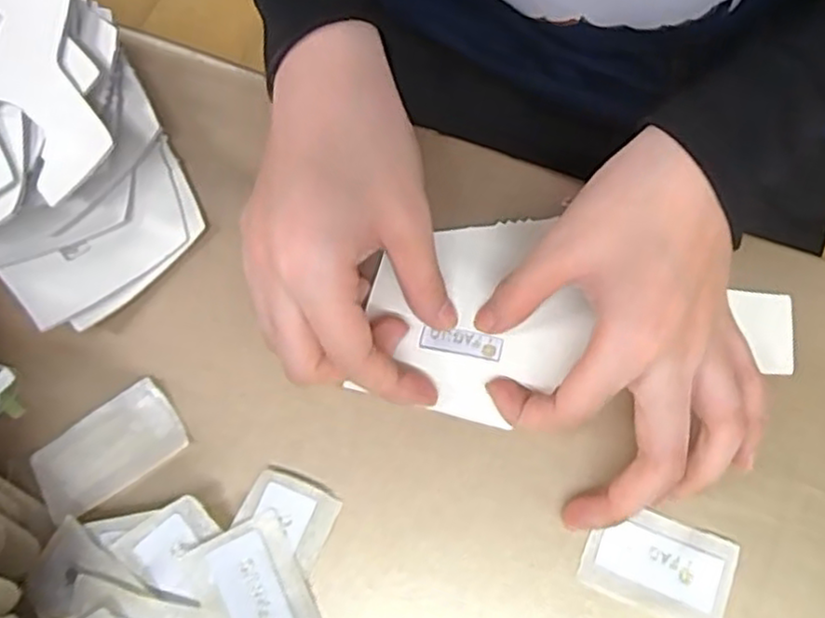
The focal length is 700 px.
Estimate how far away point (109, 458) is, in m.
0.279
